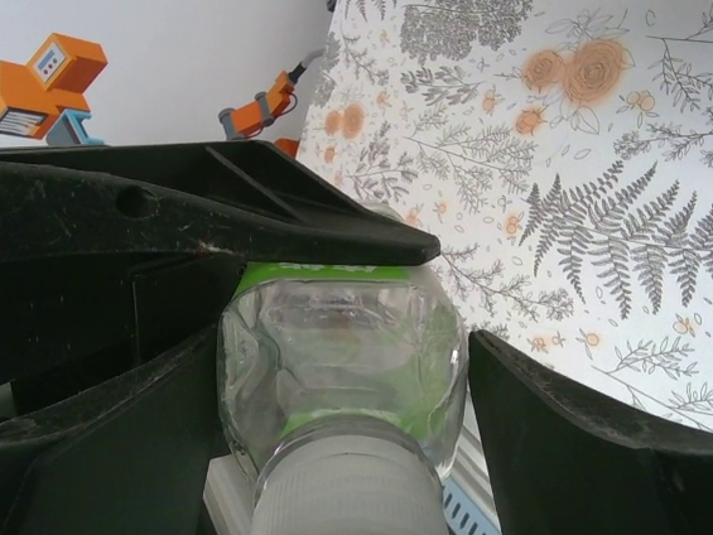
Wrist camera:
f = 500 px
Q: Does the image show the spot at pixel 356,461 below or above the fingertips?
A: Below.
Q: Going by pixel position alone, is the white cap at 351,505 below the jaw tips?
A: Yes.
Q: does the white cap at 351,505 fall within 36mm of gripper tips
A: No.
